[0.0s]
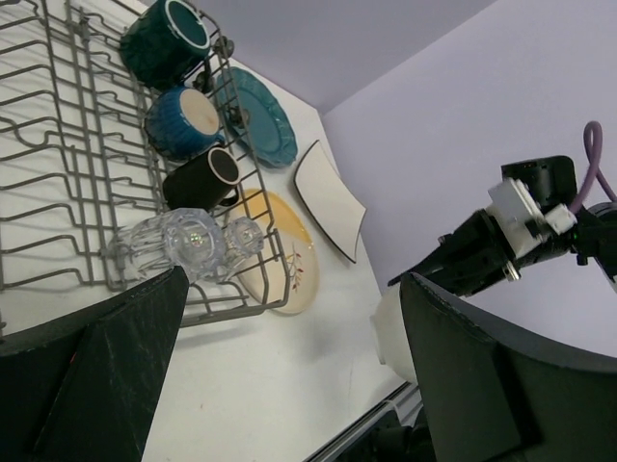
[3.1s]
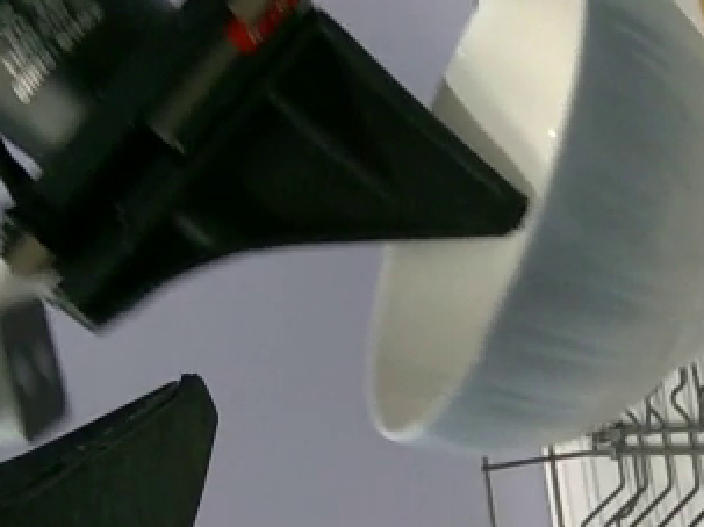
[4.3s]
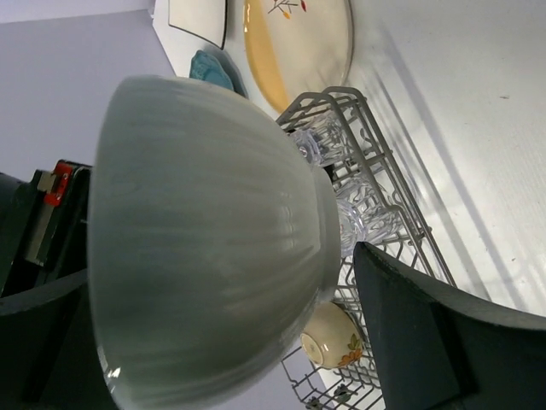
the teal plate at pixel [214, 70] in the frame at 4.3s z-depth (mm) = 617
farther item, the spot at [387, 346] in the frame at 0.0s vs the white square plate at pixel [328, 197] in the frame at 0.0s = white square plate at pixel [328, 197] in the frame at 0.0s
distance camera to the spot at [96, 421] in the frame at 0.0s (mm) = 88
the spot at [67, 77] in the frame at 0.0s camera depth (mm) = 416
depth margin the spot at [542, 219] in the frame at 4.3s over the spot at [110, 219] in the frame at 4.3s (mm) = 208
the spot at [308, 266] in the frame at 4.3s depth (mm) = 98
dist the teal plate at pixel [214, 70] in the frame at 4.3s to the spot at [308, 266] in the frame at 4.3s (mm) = 596
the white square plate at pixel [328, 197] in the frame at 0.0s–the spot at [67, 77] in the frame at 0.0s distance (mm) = 518
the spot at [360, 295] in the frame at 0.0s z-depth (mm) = 781
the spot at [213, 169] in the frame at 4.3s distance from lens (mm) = 82
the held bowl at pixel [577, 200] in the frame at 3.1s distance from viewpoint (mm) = 152
